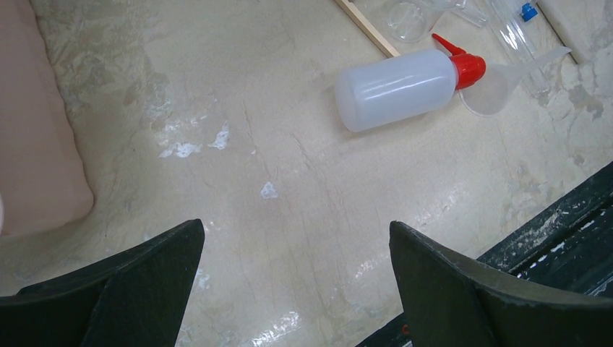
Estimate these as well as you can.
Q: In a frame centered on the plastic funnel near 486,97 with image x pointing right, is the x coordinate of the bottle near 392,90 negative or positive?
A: negative
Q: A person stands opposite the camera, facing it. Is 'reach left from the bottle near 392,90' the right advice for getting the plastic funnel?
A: yes
